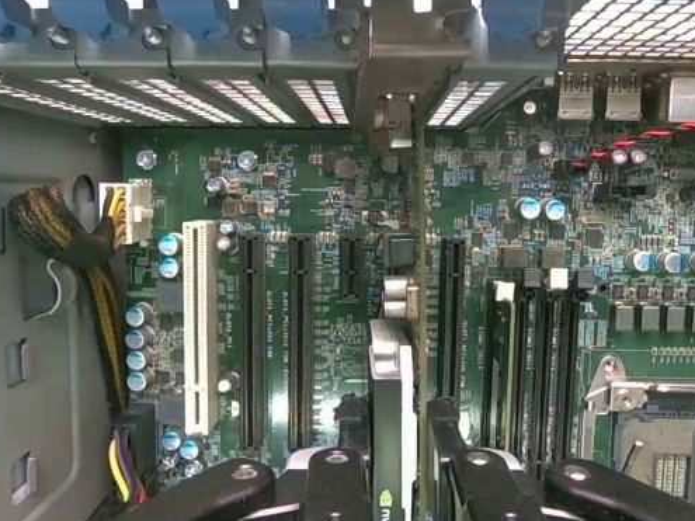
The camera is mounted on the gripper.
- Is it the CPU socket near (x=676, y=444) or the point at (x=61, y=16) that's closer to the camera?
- The point at (x=61, y=16)
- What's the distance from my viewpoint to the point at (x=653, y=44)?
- 16.4 centimetres
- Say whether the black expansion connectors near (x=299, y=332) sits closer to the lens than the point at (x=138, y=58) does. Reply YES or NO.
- NO
